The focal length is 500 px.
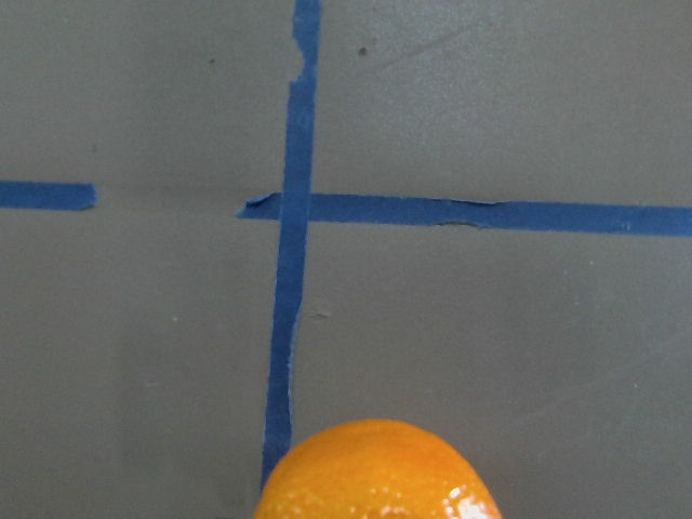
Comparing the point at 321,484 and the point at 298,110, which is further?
the point at 298,110

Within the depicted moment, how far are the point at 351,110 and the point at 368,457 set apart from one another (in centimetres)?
11.6

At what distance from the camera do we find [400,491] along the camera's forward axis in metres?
0.121

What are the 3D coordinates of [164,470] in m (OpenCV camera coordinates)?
(-0.063, 0.073, 0.171)

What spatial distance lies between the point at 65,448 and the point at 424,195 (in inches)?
6.04

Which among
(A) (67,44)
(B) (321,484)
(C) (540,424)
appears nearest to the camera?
(B) (321,484)

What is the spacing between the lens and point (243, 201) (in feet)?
0.586

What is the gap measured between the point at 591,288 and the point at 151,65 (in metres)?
0.176

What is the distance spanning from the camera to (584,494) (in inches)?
6.45

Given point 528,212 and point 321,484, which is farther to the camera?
point 528,212

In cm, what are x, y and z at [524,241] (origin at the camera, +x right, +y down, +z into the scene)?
(6.1, -0.6, 17.2)

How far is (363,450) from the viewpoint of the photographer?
0.131 metres

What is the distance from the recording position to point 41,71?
187mm

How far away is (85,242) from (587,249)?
17.7cm

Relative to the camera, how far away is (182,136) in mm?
182

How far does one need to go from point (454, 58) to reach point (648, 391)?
13.2cm

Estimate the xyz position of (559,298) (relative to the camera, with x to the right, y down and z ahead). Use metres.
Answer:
(0.072, 0.014, 0.170)

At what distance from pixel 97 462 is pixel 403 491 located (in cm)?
11.4

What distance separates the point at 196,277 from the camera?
17.7cm

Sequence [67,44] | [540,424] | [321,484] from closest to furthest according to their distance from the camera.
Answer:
[321,484] < [540,424] < [67,44]

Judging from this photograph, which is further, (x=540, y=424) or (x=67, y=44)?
(x=67, y=44)

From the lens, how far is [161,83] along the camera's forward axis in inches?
7.25

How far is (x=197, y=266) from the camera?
177mm
